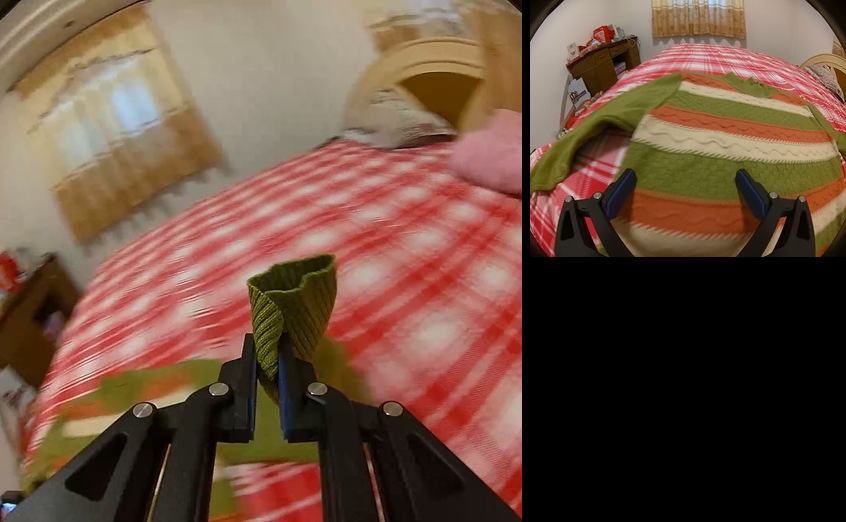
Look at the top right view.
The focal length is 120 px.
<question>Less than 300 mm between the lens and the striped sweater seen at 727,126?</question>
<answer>yes</answer>
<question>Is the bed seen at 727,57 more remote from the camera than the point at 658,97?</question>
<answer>yes</answer>
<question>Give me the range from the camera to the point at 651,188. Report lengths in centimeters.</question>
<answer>10.2 cm</answer>
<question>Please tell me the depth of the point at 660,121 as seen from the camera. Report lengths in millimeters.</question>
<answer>153 mm</answer>
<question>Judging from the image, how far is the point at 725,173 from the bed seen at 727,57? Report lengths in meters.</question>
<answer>0.572 m</answer>
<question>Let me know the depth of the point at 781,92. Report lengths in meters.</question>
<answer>0.235 m</answer>
